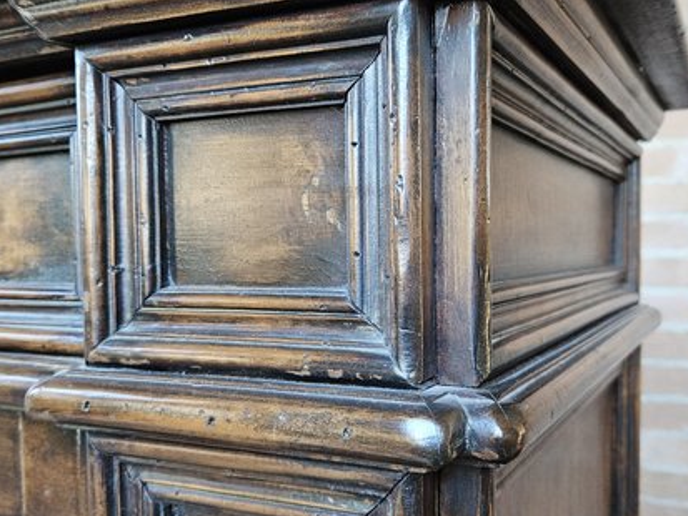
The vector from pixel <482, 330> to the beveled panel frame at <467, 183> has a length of 6.6cm.
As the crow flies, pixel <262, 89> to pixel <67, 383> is 17.4cm.
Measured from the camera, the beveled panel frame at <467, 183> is 49.2cm away.
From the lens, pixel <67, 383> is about 53.9cm away.
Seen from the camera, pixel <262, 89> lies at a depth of 51.2cm.
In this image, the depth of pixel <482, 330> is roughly 49.4cm.
